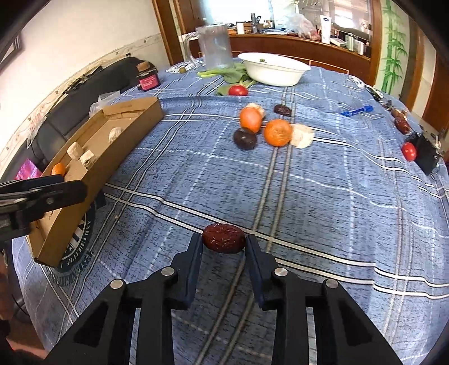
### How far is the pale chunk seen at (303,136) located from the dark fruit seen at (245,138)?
It comes to 0.07 m.

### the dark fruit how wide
Roughly 0.03 m.

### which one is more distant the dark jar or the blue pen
The dark jar, it's more distant.

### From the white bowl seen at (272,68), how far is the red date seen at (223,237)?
0.30 m or so.

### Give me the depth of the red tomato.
I'd say 0.25 m.

